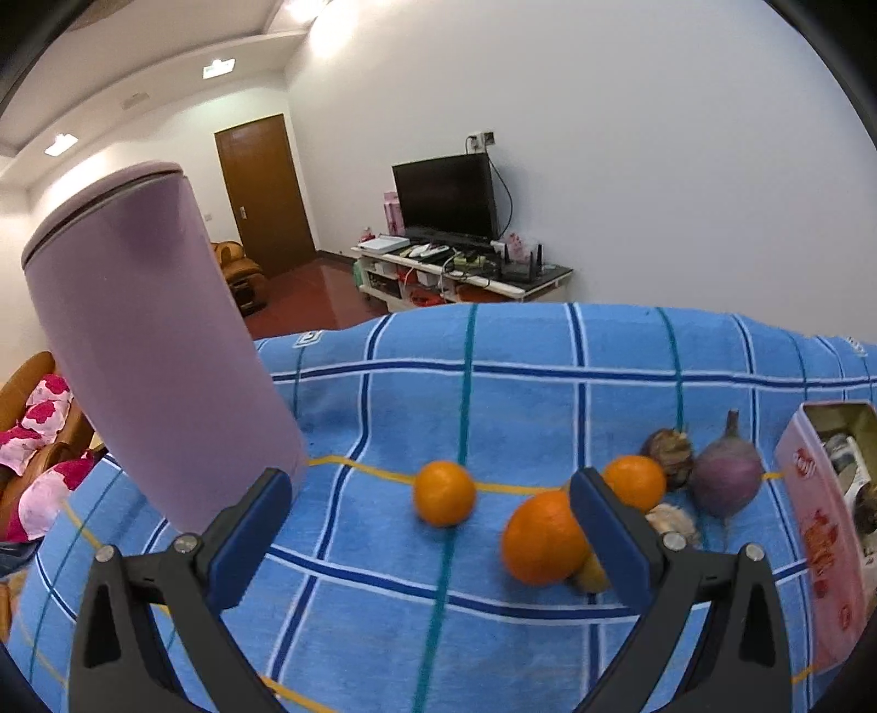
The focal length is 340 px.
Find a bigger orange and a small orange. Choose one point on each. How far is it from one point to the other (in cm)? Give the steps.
Bigger orange: at (543, 545), depth ≈ 12.9 cm
Small orange: at (443, 484), depth ≈ 17.6 cm
Gap across the image ≈ 4.6 cm
Depth gap = 17.6 − 12.9 = 4.7 cm
Straight-line distance = √(gap across the image² + depth gap²) = √(4.6² + 4.7²) = 6.6 cm
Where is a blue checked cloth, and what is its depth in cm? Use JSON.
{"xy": [366, 607], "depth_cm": 14.1}
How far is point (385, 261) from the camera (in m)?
2.059
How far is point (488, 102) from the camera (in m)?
1.222
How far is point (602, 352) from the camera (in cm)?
21.6
